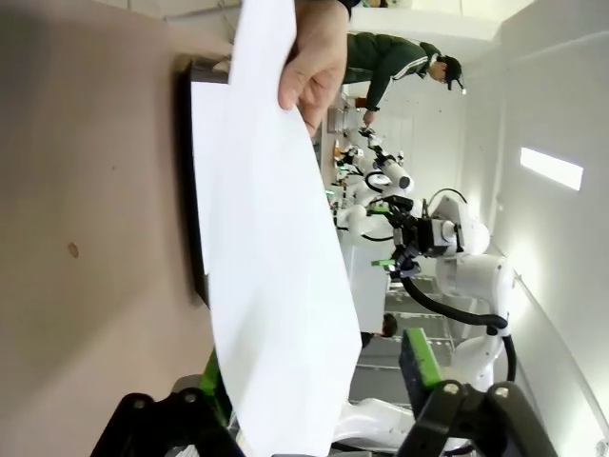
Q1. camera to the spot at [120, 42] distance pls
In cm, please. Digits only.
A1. 29.3

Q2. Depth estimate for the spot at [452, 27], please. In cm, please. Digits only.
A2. 331.1

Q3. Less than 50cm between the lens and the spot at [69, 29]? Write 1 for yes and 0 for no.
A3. 1

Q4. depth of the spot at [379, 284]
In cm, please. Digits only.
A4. 243.2

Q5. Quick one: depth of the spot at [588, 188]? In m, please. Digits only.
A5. 1.909

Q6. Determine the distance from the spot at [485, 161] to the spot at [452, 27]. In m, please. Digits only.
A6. 1.760

